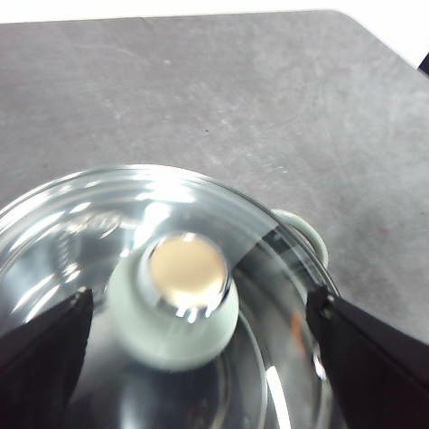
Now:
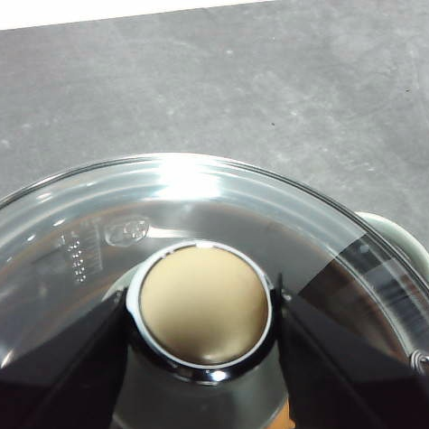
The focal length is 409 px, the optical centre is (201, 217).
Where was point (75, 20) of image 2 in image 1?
[19, 20]
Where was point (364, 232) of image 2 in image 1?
[278, 225]
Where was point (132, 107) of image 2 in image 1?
[82, 111]
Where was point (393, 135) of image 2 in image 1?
[302, 144]
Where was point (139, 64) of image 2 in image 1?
[86, 69]
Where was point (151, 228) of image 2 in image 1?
[124, 221]
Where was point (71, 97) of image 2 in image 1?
[24, 98]
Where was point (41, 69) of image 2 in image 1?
out of view
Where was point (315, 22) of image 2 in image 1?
[240, 38]
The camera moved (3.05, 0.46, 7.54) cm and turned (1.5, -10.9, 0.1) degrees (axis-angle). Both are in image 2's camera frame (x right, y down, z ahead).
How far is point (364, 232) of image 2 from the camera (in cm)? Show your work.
Same point in image 1: (278, 225)
Lens distortion: small
Without the rotation = (278, 225) rotated by (-1.5, 10.9, -0.1) degrees = (363, 236)
Shift in y = 236 − 232 = 4 px, too small to triangulate
Depth ≈ 22.4 cm
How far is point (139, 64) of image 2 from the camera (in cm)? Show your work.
Same point in image 1: (86, 69)
Lens distortion: small
Without the rotation = (86, 69) rotated by (-1.5, 10.9, -0.1) degrees = (167, 86)
Shift in x = 167 − 139 = 28 px
Pixels from centre = 167 − 201 = -34 px
Depth = (focal length × move right − pixels from centre × move ahead) / shift = (409 × 3.05 − (-34) × 7.54) / 28 = (1247.45 − (-256.36)) / 28 = 1503.81 / 28 = 53.7 cm
